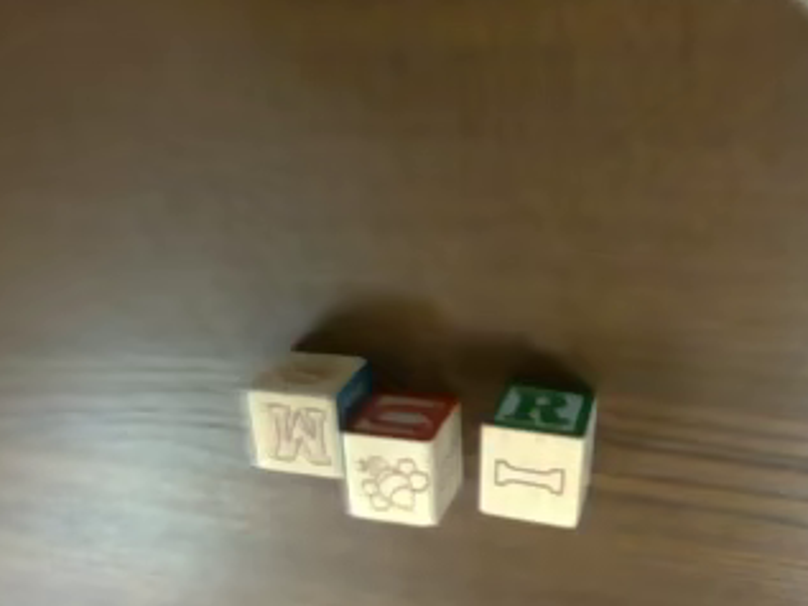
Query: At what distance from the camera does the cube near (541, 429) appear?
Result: Around 9.2 in
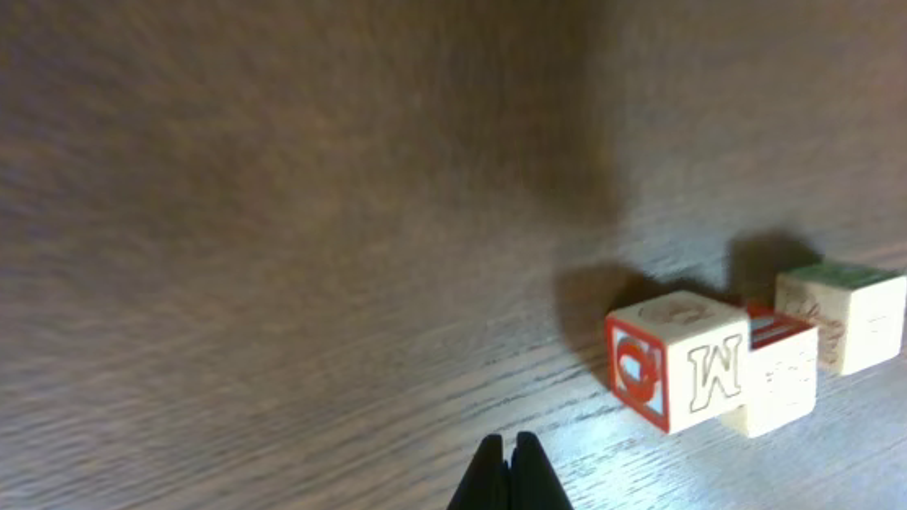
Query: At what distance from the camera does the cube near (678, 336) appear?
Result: Around 5.7 in
